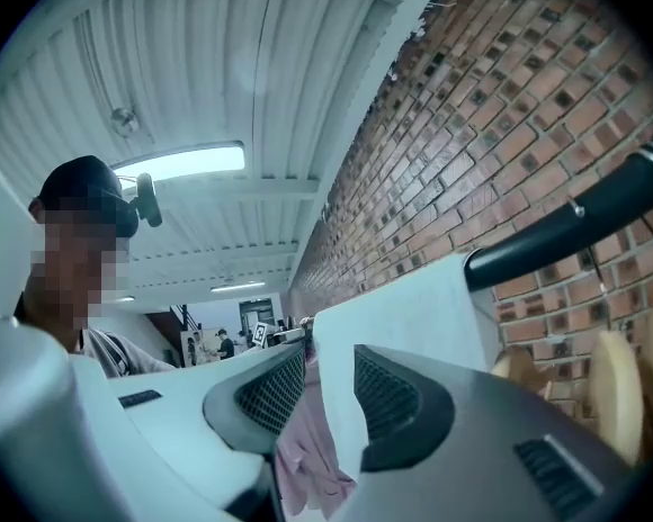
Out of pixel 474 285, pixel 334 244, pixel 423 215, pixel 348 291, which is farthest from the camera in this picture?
pixel 334 244

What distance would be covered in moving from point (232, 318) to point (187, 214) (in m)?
4.681

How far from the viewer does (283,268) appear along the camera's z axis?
4.140 meters

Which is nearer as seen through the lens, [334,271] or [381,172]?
[381,172]

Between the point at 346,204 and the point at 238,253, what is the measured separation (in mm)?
2376

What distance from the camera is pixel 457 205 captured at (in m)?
0.427

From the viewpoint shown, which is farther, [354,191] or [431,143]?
[354,191]

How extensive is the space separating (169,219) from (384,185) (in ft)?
7.871

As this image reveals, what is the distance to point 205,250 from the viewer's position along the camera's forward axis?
2533 mm

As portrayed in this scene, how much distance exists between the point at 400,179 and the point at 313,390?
84.4cm

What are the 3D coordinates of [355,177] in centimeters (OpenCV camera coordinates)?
(17.0, -49.9, 94.1)

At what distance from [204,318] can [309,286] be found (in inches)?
215.62

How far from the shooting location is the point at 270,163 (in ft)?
4.675

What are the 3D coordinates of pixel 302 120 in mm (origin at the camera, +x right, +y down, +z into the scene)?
(-187, -1096, 1100)

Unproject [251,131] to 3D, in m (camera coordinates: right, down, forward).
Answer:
(-0.579, -1.013, 1.068)

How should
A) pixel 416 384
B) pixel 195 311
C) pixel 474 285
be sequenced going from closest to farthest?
pixel 416 384, pixel 474 285, pixel 195 311

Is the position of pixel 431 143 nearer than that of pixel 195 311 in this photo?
Yes

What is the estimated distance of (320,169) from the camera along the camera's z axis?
5.331ft

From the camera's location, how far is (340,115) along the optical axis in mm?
1106

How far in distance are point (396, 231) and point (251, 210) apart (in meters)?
1.848

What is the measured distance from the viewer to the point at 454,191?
0.429 m

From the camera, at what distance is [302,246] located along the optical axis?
241.4 cm

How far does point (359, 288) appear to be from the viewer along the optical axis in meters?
1.042
